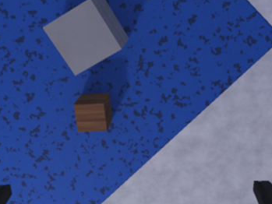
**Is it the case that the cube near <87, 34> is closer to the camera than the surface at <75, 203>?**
Yes

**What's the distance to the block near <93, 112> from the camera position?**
About 41.1 cm

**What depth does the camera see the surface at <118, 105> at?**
About 44.4 cm

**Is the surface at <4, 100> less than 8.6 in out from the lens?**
No

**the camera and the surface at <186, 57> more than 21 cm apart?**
Yes

